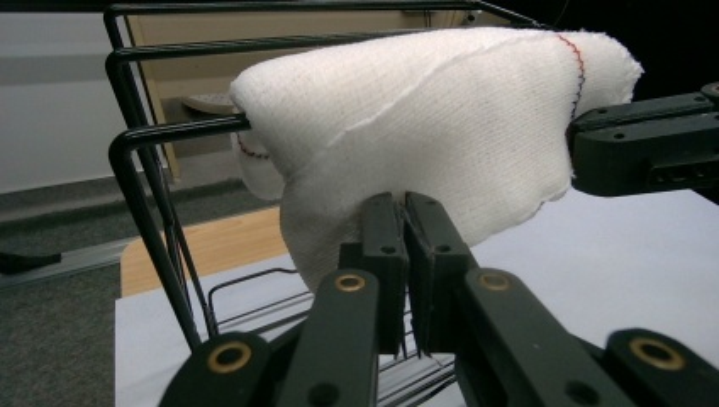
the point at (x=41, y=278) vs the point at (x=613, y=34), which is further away The point at (x=613, y=34).
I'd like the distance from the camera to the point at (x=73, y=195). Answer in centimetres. About 121.7 centimetres.
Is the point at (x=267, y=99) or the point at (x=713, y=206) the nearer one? The point at (x=267, y=99).
